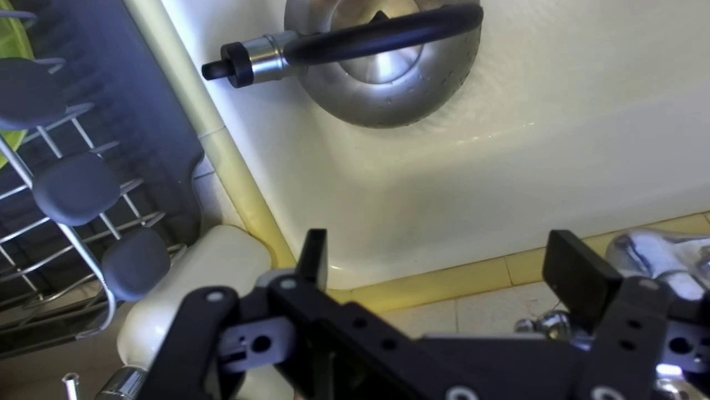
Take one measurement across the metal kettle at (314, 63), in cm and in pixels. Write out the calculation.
Real size ~ 22.6 cm
Edges: (207, 63), (472, 63)
Apparent size = 472 - 207 = 265 px
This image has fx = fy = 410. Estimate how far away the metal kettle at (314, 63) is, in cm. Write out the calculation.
Distance = focal length * real size / apparent size = 410 * 22.6 / 265 = 35.0 cm
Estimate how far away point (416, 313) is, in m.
0.37
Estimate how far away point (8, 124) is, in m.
0.22
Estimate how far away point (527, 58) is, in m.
0.44
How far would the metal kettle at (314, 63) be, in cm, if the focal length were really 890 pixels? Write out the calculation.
Distance = focal length * real size / apparent size = 890 * 22.6 / 265 = 75.9 cm
